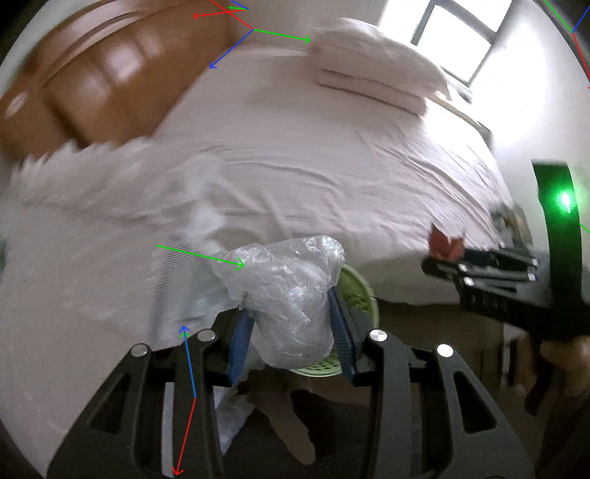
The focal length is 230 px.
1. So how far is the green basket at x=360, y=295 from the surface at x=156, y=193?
about 48.9cm
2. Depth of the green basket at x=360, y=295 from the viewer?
about 53.3cm
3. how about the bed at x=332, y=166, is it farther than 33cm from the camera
yes
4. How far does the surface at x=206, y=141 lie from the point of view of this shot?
about 65.6cm
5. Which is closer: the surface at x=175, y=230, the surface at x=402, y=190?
the surface at x=175, y=230
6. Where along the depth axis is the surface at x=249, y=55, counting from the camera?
about 99.0cm
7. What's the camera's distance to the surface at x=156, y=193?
about 20.1cm
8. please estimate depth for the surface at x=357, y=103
about 89.8cm
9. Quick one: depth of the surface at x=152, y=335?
about 16.7cm
